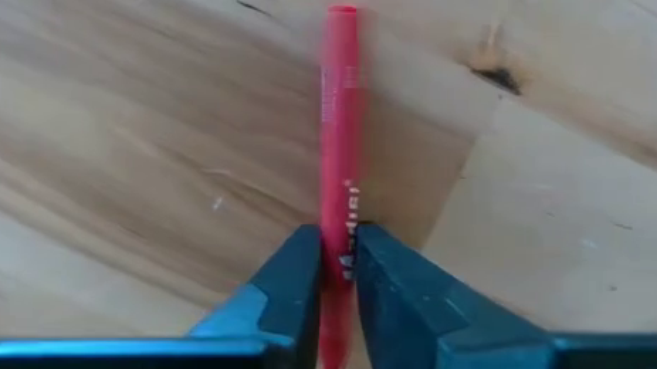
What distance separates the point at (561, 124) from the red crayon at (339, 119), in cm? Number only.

5.3

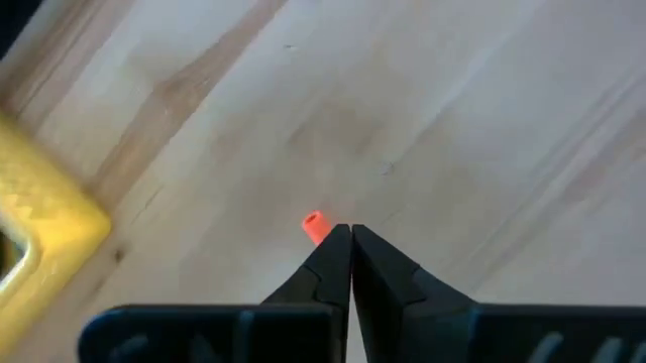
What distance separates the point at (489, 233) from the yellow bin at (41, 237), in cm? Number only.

20.1

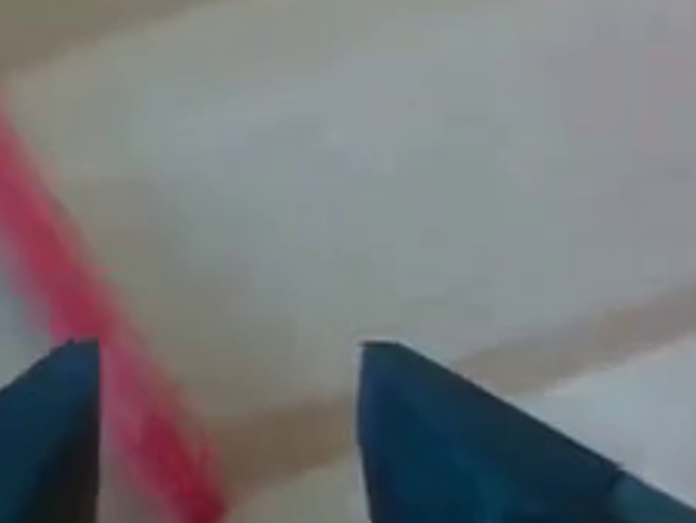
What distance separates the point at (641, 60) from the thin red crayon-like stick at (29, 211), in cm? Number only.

8.5

